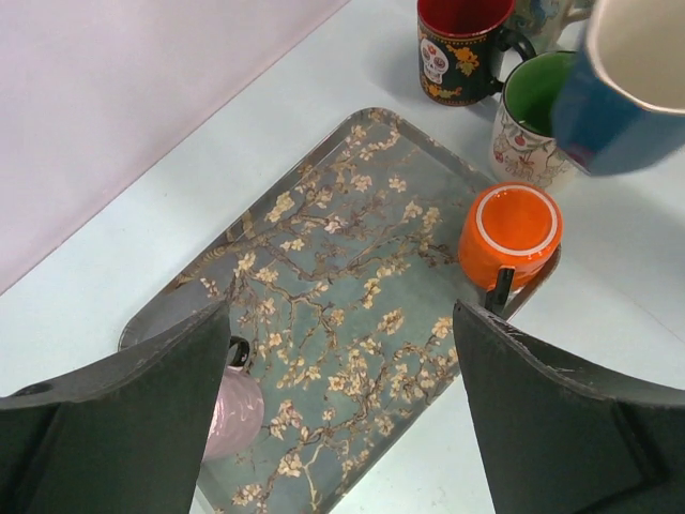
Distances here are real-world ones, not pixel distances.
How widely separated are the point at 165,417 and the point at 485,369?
0.084 metres

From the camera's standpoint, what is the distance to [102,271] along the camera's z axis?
545 millimetres

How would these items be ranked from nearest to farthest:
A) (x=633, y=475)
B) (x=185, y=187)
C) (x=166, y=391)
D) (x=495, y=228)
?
(x=633, y=475) < (x=166, y=391) < (x=495, y=228) < (x=185, y=187)

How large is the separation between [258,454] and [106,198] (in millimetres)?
403

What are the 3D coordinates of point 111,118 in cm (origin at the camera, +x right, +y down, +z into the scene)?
(-28.5, -17.2, 50.3)

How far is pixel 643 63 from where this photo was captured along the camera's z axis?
0.257 m

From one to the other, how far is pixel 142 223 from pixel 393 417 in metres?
0.406

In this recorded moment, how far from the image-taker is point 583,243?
1.459 feet

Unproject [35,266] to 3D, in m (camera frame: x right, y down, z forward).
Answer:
(-0.426, 0.008, 0.569)

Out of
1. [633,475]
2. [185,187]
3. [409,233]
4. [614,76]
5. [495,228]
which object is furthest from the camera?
[185,187]

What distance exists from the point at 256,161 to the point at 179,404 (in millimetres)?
490

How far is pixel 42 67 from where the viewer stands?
420mm

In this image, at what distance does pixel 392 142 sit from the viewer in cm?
52.7

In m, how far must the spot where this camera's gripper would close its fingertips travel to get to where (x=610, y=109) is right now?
0.183

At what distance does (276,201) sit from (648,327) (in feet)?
1.398

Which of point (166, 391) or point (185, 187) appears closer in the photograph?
point (166, 391)

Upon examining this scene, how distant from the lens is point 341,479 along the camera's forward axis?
0.408 m

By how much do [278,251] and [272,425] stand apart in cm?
19.5

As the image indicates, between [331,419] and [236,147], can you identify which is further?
[236,147]

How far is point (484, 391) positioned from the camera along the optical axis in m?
0.118

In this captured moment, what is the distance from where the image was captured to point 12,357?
52.7 cm

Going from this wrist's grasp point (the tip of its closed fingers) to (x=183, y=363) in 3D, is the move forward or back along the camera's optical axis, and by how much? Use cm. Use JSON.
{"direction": "back", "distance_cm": 4.1}

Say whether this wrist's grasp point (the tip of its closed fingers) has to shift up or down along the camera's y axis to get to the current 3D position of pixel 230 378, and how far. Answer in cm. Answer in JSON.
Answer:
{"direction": "down", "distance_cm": 9.7}

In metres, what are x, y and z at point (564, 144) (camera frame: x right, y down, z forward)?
(0.144, -0.077, 0.274)

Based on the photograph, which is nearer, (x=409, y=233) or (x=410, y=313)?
(x=410, y=313)

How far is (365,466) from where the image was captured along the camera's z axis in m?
0.407

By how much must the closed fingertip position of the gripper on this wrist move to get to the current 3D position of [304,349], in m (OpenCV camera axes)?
(-0.043, 0.080, 0.307)
